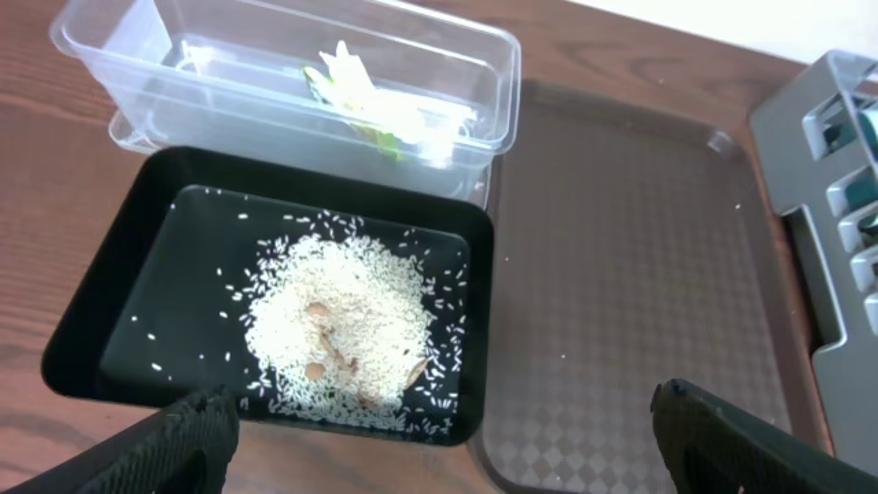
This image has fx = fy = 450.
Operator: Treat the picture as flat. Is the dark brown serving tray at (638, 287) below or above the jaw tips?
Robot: In the picture, the dark brown serving tray at (638, 287) is above the jaw tips.
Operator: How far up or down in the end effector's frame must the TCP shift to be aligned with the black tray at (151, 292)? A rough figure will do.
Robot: It's 10 centimeters down.
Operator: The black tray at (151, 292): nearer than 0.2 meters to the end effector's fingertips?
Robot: nope
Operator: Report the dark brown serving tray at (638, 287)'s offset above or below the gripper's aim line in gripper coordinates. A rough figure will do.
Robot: The gripper should go 14 centimeters down.
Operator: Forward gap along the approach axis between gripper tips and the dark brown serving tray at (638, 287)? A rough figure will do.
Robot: Around 28 centimeters to go.
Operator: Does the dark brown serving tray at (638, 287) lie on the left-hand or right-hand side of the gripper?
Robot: From what I can see, right.
